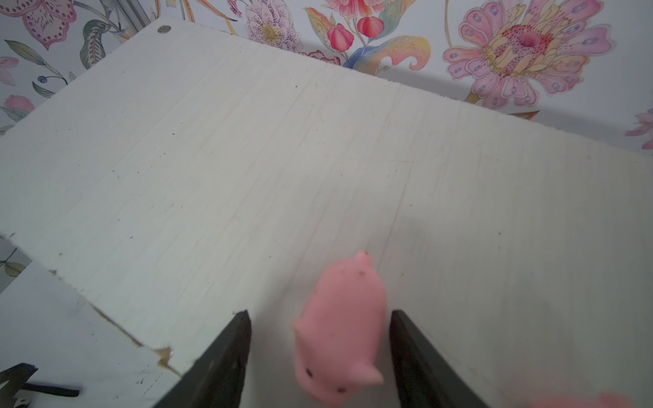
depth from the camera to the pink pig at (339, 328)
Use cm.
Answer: ~8.1 cm.
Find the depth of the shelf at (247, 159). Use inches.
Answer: ~5.6 in.
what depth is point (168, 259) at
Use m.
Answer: ~0.116 m.
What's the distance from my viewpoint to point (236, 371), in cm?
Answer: ~8.1 cm.
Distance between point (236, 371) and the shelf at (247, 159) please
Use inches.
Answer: ~4.0 in.
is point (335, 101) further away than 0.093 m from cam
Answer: Yes.
